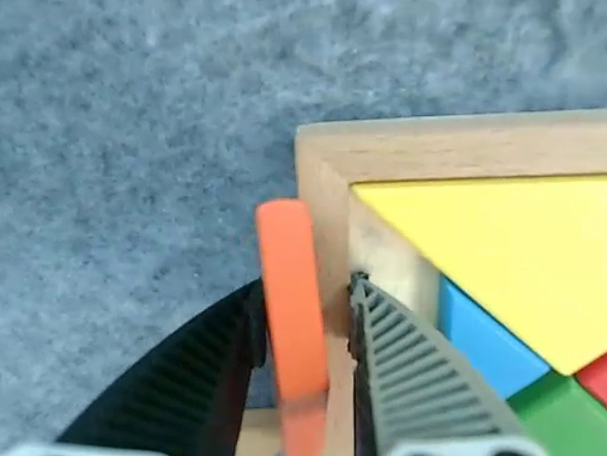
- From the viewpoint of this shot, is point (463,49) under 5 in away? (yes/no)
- yes
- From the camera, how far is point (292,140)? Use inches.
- It's 4 in away.
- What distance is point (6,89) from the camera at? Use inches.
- 4 in, roughly.
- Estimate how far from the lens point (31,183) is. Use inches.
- It's roughly 5 in from the lens.
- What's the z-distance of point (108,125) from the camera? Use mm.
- Around 108 mm.
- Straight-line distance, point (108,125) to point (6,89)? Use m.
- Estimated: 0.02 m.
